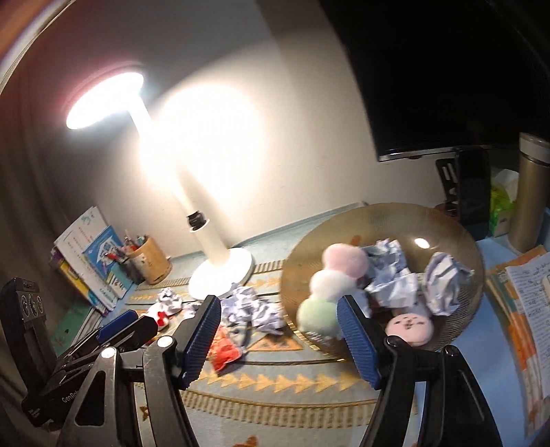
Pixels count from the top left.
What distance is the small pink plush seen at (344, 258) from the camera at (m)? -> The depth is 0.229 metres.
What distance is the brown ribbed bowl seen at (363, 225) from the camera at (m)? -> The depth is 0.341 metres.
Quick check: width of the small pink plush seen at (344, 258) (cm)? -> It measures about 3.3 centimetres.
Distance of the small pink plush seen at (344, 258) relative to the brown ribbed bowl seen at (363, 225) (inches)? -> About 5.6 inches apart.
